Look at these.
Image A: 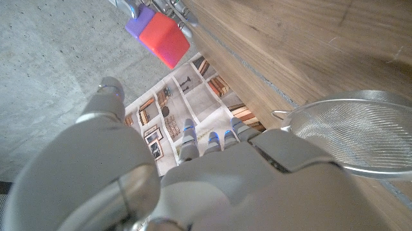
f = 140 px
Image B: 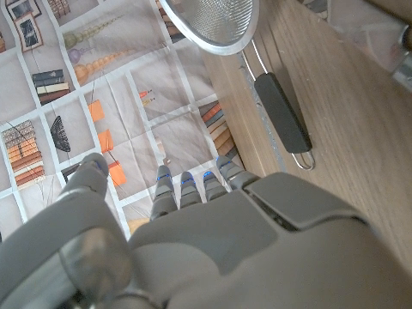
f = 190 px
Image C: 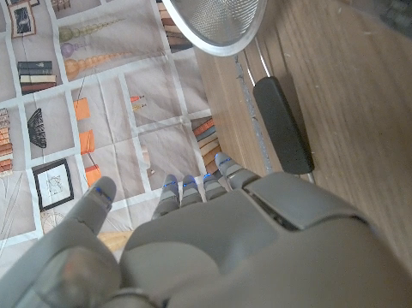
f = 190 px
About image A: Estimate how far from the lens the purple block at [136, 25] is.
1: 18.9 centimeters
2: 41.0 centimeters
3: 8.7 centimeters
1

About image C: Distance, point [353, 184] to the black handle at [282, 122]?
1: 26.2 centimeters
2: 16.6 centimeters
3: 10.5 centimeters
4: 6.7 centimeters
4

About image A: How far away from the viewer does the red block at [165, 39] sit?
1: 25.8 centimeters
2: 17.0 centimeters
2

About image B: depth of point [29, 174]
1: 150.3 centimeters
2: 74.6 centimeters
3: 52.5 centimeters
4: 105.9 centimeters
3

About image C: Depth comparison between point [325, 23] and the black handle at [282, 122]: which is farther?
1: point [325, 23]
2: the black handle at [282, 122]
2

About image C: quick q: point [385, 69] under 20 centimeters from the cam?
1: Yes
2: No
1

